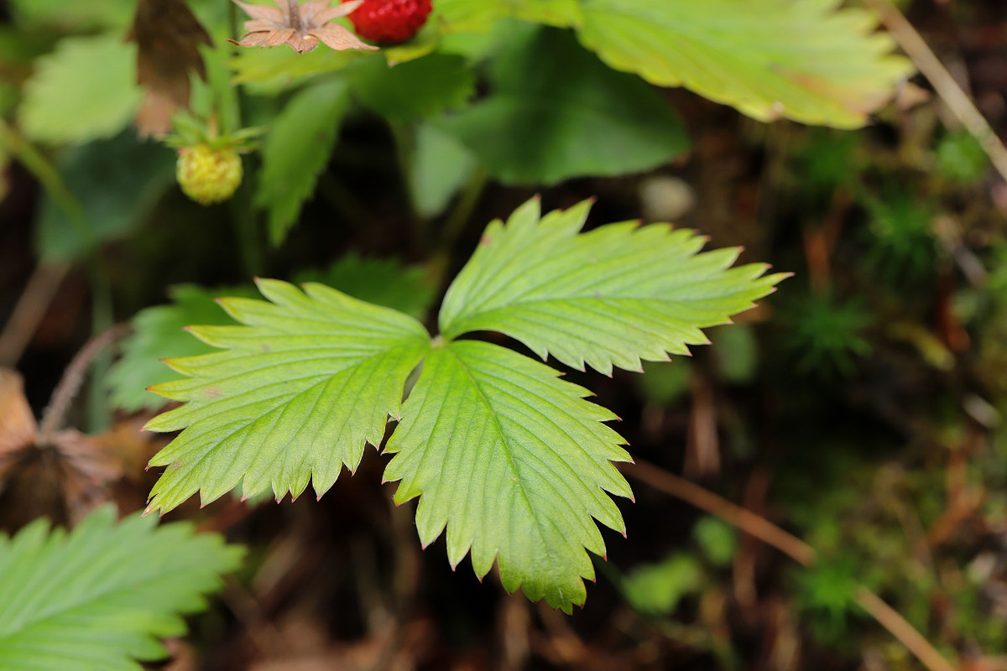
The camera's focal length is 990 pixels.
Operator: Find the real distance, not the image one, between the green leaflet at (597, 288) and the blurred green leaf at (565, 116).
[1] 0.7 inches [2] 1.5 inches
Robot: 2
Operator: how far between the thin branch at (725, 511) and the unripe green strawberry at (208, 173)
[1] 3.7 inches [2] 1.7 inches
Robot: 1
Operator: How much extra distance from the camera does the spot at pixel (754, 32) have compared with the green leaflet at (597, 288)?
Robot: 0.9 inches
